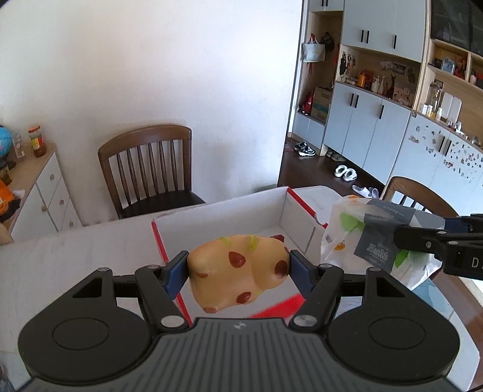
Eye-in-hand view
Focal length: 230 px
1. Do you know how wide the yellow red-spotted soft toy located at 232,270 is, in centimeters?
around 4 centimeters
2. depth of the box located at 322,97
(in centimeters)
around 239 centimeters
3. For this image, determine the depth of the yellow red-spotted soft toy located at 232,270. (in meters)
around 0.13 meters
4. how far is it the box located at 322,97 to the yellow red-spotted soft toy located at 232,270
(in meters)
around 2.79 meters
